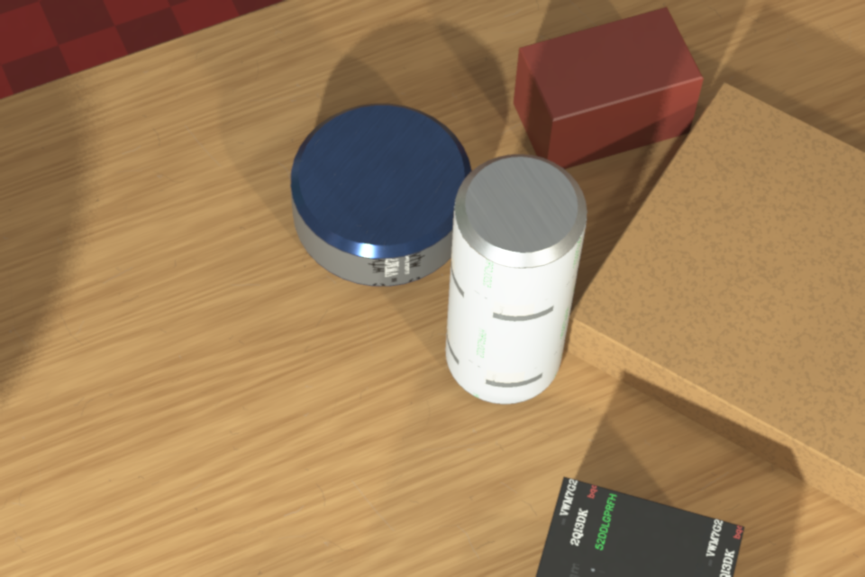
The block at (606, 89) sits 88.2 cm from the camera.
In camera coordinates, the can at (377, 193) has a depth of 86.7 cm.
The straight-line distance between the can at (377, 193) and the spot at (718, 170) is 16.0 cm.
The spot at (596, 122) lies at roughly 88.8 cm from the camera.
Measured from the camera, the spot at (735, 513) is 83.3 cm away.
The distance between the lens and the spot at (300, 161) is 87.5 cm.
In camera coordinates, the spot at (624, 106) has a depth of 88.5 cm.
